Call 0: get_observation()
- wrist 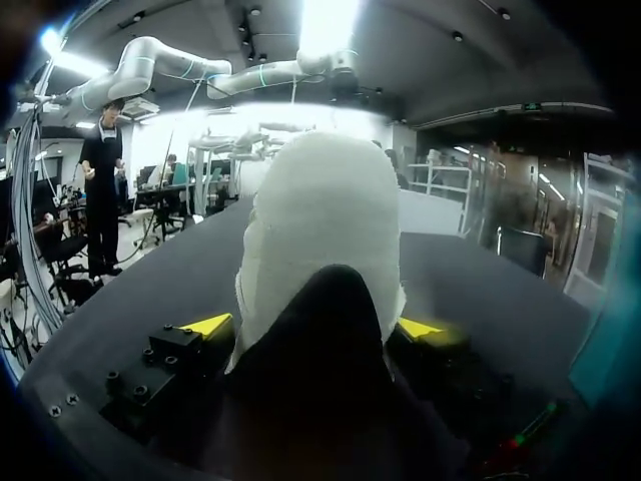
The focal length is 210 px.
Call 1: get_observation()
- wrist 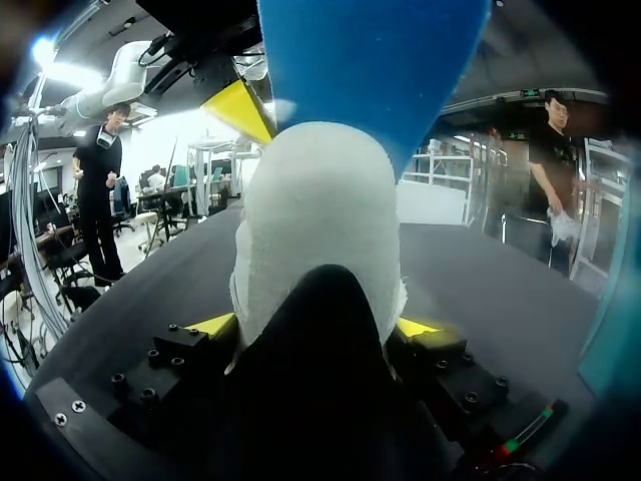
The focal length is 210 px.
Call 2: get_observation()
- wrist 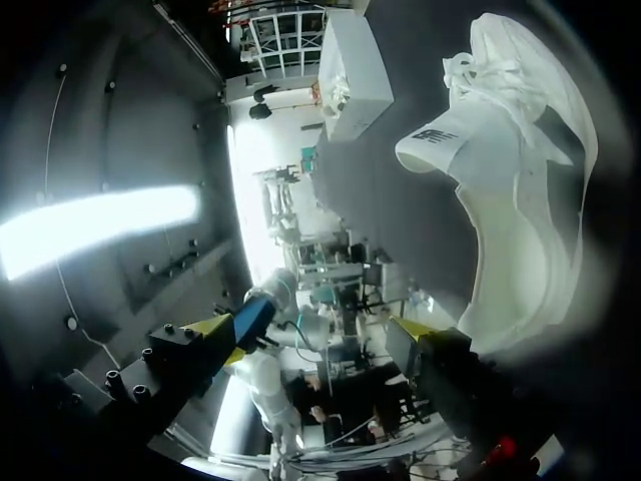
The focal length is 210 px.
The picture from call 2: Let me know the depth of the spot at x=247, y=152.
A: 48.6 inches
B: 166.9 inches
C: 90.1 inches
B: 166.9 inches
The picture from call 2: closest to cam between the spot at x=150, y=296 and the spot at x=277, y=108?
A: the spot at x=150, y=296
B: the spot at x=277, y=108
A: the spot at x=150, y=296
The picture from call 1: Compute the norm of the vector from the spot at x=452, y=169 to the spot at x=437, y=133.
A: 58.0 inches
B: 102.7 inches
A: 58.0 inches
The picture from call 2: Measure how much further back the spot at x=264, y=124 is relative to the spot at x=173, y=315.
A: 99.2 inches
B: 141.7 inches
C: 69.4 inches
C: 69.4 inches
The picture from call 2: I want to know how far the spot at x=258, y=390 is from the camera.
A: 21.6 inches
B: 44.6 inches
A: 21.6 inches
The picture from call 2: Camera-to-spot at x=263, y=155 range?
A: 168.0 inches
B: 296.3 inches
A: 168.0 inches
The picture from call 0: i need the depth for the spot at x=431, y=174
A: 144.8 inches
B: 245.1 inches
A: 144.8 inches
